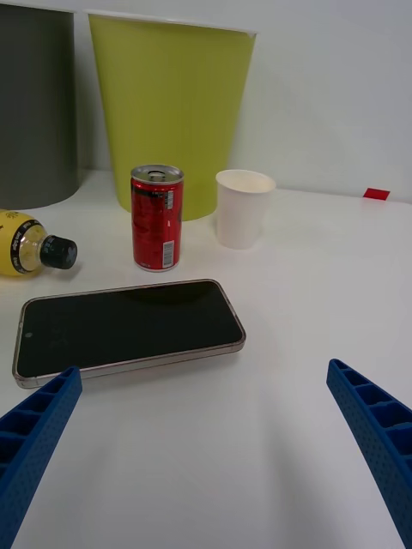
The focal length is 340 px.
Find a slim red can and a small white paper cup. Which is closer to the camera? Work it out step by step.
Slim red can: at (157, 219), depth ~ 33.1 cm
Small white paper cup: at (242, 207), depth ~ 38.6 cm
Comparison: 33.1 < 38.6
Answer: slim red can
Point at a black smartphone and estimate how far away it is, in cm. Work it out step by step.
Position in the image: (127, 326)
Edge pixels: (15, 347), (232, 307)
Span in the image = sqrt((232 - 15)**2 + (347 - 307)**2) = 221 px
Physical span ~ 16.3 cm
Distance = focal length * physical span / span in the image = 340 * 16.3 / 221 = 25.1 cm
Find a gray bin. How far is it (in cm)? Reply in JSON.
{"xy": [34, 108], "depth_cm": 39.5}
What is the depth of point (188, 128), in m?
0.40
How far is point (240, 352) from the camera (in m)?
0.29
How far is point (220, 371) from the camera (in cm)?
27.6
